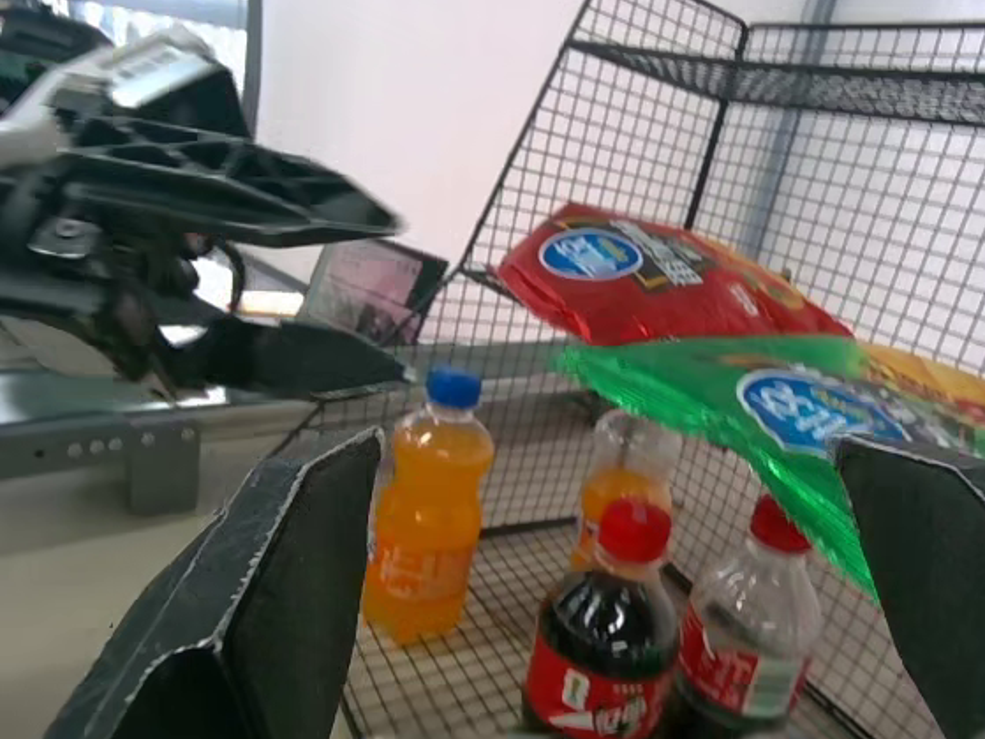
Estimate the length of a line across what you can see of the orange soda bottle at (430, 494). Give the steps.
True span ~ 15.7 cm
Edges: (406, 642), (451, 369)
Span in the image = sqrt((451 - 406)**2 + (642 - 369)**2) = 277 px
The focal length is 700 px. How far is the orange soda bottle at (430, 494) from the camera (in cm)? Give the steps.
Depth = focal length * true span / span in the image = 700 * 15.7 / 277 = 39.7 cm
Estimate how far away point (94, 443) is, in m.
0.41
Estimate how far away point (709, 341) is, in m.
0.26
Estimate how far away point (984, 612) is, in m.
0.07
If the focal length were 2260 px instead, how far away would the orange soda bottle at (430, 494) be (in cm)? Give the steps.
Depth = focal length * true span / span in the image = 2260 * 15.7 / 277 = 128.1 cm
